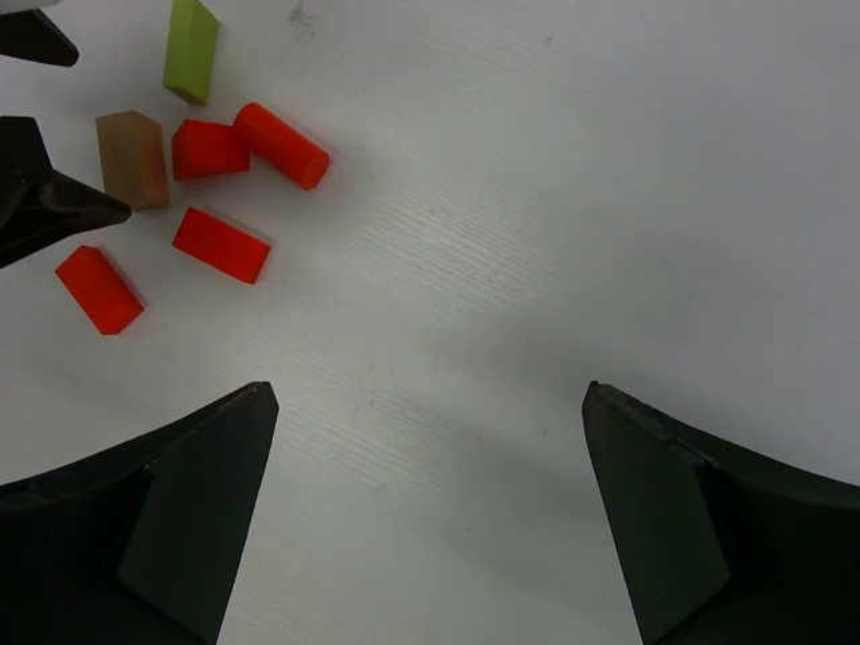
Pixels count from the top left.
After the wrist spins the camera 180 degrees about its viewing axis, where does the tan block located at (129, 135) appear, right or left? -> Right
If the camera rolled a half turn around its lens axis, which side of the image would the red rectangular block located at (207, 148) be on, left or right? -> Right
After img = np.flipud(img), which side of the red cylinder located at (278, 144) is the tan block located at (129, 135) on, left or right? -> Left
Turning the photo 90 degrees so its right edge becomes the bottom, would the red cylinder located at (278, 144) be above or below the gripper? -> Above
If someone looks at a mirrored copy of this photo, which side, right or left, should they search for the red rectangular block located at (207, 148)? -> Right
